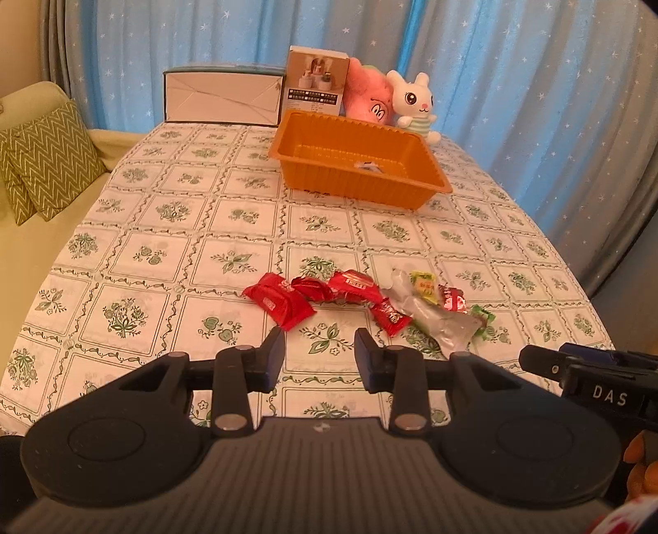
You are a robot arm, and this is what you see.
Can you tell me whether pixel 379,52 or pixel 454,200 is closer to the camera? pixel 454,200
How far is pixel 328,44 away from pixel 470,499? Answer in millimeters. 1025
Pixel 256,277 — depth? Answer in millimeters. 322
